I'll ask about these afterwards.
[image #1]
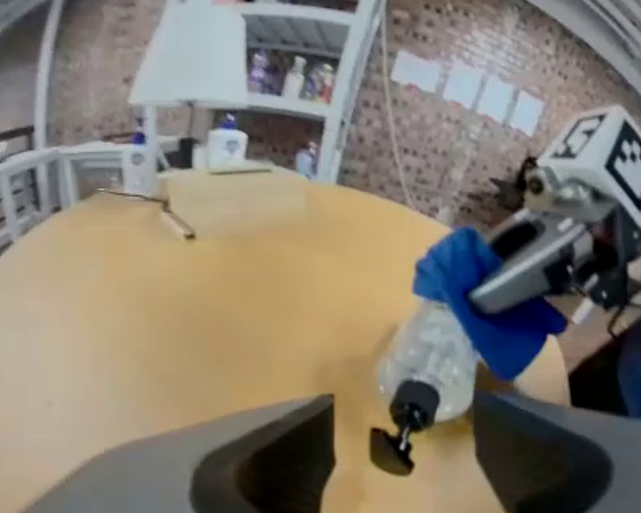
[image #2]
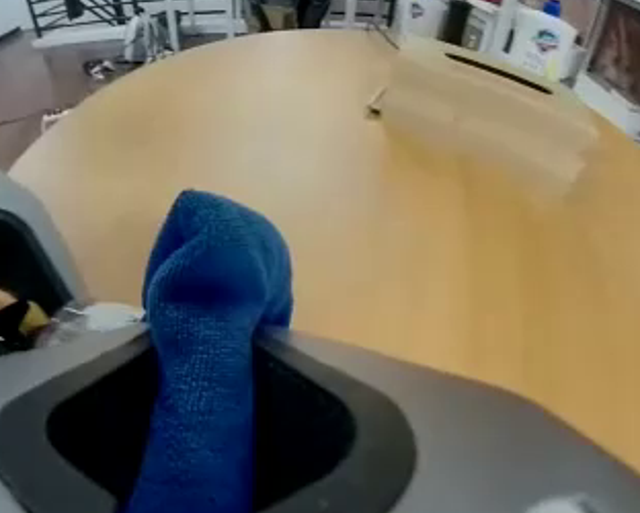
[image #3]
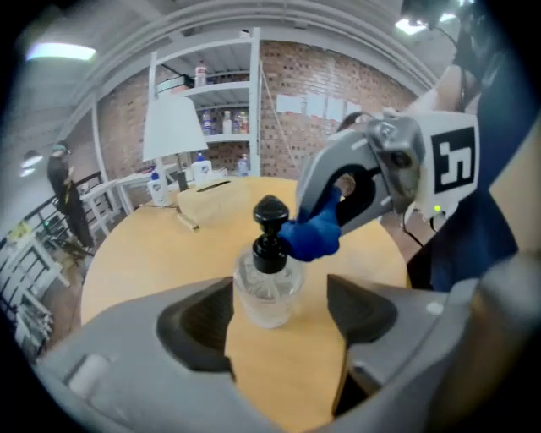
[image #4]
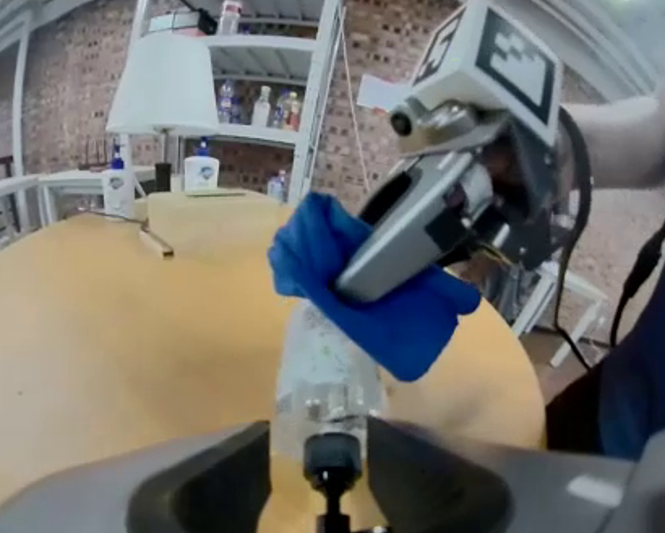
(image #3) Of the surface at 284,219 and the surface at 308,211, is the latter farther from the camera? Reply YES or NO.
YES
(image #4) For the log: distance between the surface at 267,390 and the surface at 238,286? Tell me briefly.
That's roughly 0.163 m.
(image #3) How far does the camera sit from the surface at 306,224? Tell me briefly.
The camera is 0.105 m from the surface at 306,224.
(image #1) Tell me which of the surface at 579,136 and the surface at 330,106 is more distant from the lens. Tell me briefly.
It's the surface at 330,106.
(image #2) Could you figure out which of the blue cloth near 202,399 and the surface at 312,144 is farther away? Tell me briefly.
It's the surface at 312,144.
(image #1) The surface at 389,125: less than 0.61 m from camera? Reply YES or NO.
NO
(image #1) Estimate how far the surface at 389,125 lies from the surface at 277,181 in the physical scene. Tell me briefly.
Close to 1.327 m.
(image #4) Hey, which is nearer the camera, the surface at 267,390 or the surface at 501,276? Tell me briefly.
The surface at 267,390 is closer to the camera.
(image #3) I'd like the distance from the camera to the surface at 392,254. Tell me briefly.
Estimated at 0.257 m.
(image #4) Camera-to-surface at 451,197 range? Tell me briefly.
0.117 m or so.
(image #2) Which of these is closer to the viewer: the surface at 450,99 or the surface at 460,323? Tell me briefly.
The surface at 460,323, it seems.
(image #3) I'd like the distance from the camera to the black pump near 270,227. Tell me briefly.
0.074 m, roughly.
